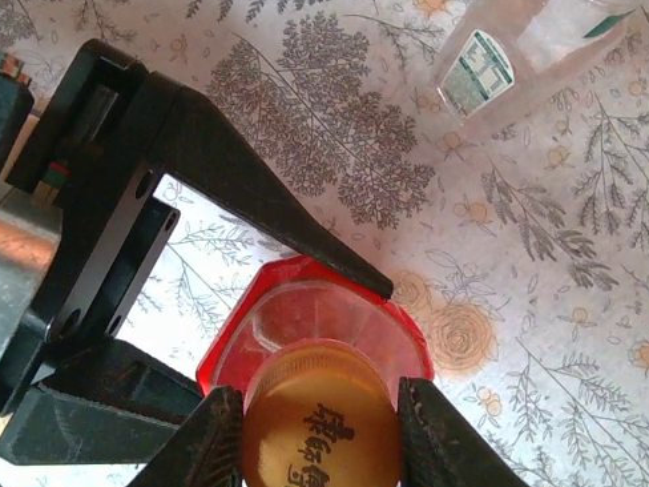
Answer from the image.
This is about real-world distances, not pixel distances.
Q1. Can you estimate how far the point at (108, 477) is from the point at (518, 250)?
A1. 11.1 inches

Q2. What's the z-distance of the point at (108, 477) from the camera?
A2. 12.0 inches

Q3. what is distance of the point at (611, 260) to the camera
A3. 12.8 inches

Q4. How far away does the point at (358, 298) sit from the point where this was shot?
A4. 5.7 inches

